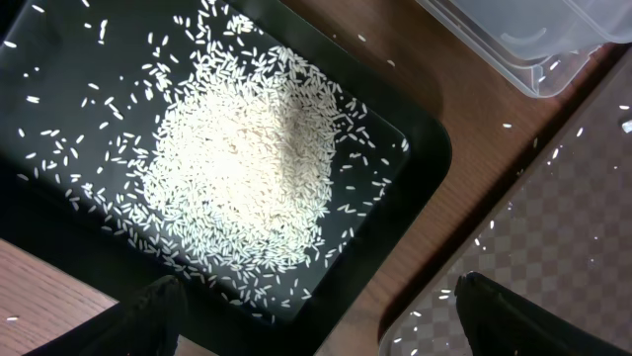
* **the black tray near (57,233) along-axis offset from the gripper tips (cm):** 8.8
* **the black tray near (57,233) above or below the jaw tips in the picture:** above
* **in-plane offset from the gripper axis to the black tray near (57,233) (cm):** 15.9 to the left, then 4.3 down
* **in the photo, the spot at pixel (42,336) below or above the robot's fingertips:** below
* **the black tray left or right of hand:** left
